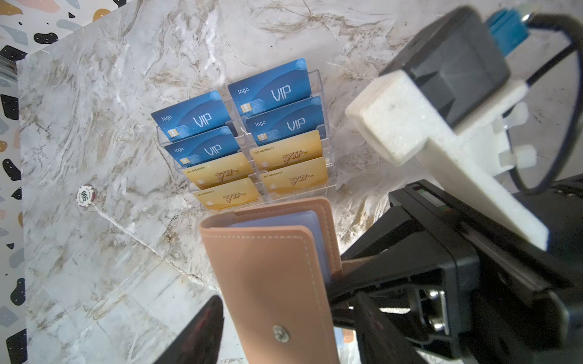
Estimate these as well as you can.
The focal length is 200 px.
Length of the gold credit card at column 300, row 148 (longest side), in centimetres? ~8.5 centimetres.
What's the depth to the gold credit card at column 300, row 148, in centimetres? ~25.1 centimetres.
